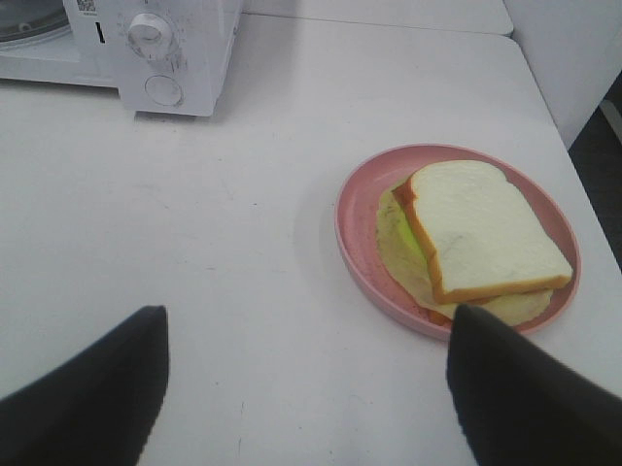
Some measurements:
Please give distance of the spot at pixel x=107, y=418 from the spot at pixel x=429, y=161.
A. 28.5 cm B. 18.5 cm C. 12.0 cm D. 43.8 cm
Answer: D.
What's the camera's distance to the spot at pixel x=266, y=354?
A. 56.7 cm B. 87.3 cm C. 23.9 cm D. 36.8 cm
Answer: D.
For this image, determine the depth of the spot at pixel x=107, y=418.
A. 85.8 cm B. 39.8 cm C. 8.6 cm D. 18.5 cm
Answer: C.
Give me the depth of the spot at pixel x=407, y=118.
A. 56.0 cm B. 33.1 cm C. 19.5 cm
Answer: A.
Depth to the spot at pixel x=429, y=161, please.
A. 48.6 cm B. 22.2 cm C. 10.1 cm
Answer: A.
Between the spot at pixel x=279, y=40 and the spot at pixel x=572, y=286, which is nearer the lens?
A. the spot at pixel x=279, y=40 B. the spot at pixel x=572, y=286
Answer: B.
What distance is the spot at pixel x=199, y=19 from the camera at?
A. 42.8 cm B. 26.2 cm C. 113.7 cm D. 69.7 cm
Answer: A.
